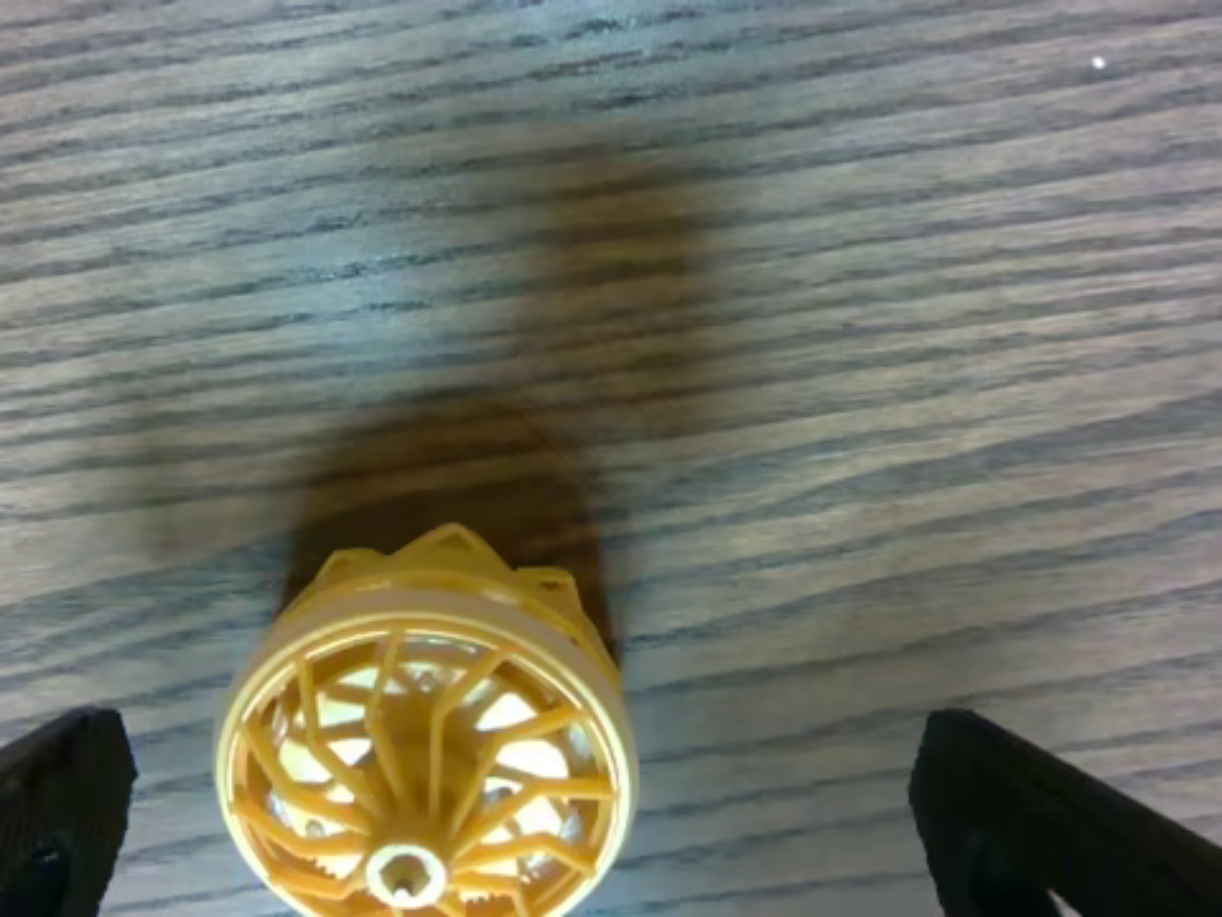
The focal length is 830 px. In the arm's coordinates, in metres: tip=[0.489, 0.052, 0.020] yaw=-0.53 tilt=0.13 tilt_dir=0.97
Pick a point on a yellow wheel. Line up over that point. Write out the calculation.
Yellow wheel: at (428, 727)
Spot straight below the gripper: (507, 758)
Offset right in the picture ≈ -0.009 m
Offset up in the picture ≈ 0.005 m
Picture right, in the arm's axes = (cos(yaw), sin(yaw)) = (cos(-0.53), sin(-0.53)) = (0.863, -0.506)
Picture up, in the arm's axes = (-sin(yaw), cos(yaw)) = (0.506, 0.863)
Move = offset right × picture right + offset up × picture up = -0.009 × (0.863, -0.506) + 0.005 × (0.506, 0.863) = (-0.005, 0.009) m
Goal = tip + move = (0.489, 0.052) + (-0.005, 0.009) = (0.484, 0.061) m
Length of the move = √((-0.005)² + 0.009²) = 0.010 m
Lined up already (within 0.02 m)? 0.010 < 0.02, so yes
